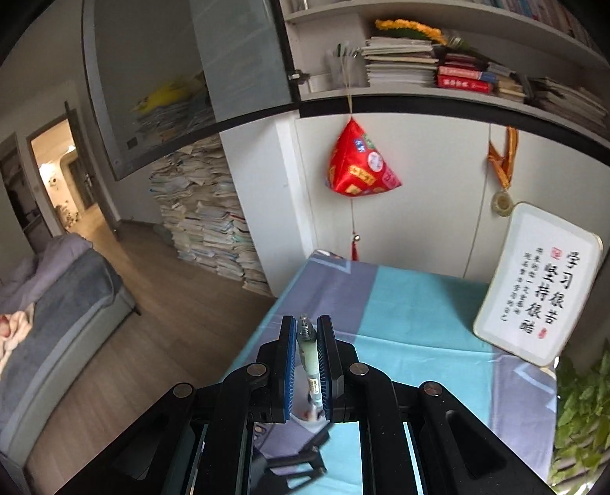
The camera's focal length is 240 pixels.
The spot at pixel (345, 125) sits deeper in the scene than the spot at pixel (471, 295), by 17.1 centimeters.
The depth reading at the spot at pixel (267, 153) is 66.3 centimeters.
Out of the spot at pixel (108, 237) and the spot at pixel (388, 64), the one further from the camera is the spot at pixel (108, 237).
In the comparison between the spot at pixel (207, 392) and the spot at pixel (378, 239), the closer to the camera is the spot at pixel (207, 392).
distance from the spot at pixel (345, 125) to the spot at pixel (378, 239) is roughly 36.0 centimeters
